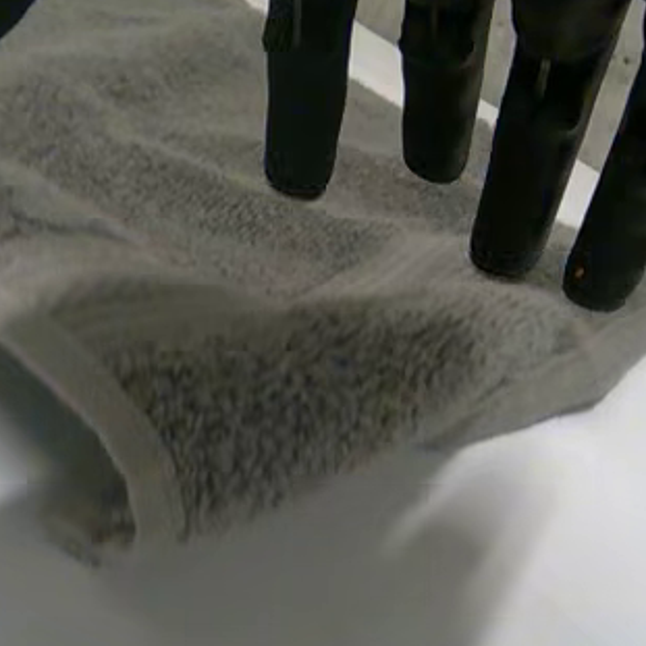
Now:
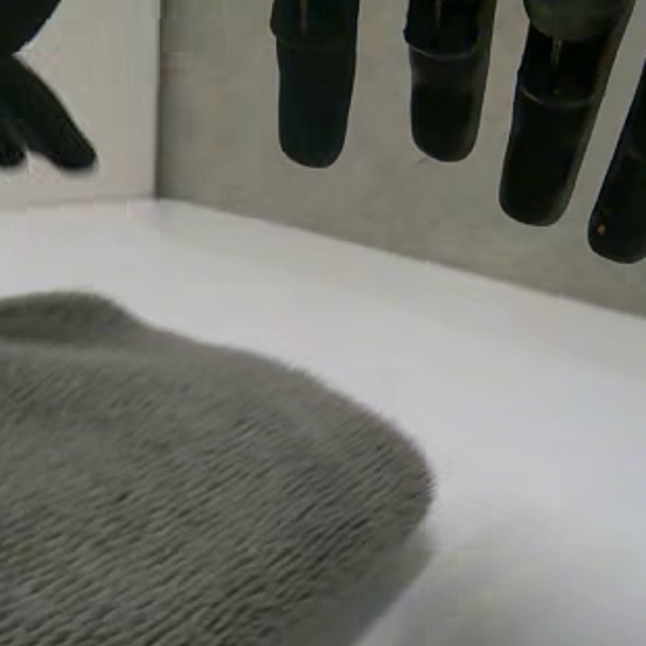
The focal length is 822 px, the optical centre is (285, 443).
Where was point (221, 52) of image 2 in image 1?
out of view
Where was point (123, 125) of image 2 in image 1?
out of view
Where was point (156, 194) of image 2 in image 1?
out of view
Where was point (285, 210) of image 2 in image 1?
out of view
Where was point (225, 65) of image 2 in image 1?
out of view
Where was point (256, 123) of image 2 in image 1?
out of view
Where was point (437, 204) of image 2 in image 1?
out of view
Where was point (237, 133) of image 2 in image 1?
out of view
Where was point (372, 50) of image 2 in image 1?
out of view
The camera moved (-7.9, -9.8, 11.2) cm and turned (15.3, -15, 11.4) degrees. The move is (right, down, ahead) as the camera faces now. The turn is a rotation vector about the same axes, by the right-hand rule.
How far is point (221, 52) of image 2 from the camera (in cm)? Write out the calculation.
Same point in image 1: out of view, so can't triangulate
Depth ≈ 84.7 cm
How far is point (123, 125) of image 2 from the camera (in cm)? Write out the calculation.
Same point in image 1: out of view, so can't triangulate
Depth ≈ 88.5 cm
